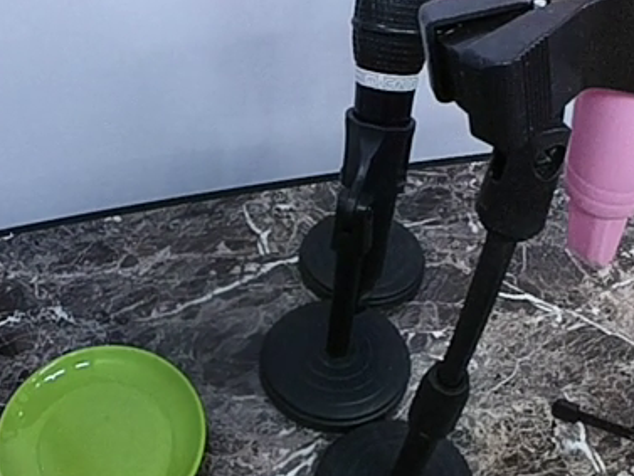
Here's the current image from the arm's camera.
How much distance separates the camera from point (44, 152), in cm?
Maybe 50.9 cm.

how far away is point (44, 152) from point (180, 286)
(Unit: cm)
I get 19.5 cm.

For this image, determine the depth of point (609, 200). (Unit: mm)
It's roughly 176 mm from the lens.

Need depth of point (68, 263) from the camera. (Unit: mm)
492 mm from the camera.

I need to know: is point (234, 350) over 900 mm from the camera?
no

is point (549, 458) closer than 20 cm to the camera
no

